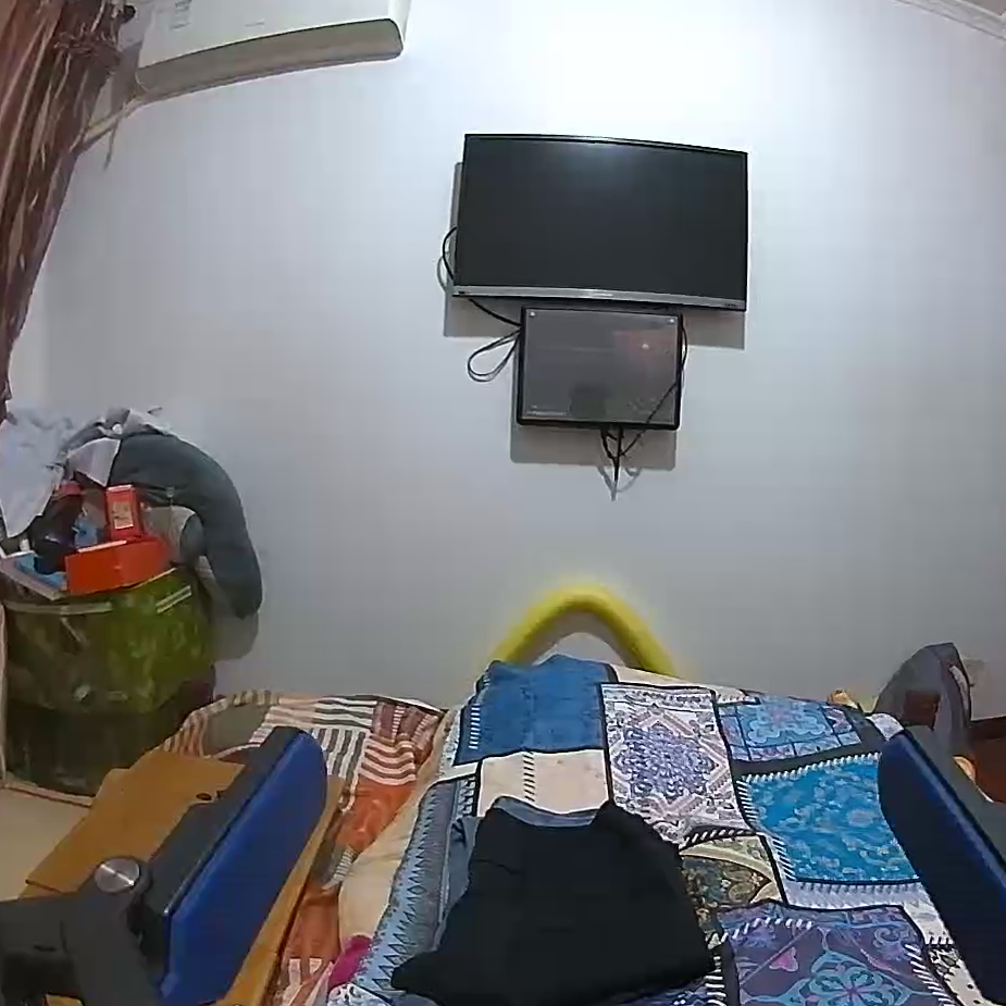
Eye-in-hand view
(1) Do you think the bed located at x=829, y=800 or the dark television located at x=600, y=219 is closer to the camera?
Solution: bed
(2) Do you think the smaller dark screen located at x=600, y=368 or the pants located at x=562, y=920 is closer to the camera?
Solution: pants
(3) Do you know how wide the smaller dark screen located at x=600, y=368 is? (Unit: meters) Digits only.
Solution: 0.385
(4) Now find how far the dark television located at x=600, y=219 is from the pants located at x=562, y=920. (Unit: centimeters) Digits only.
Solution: 149.2
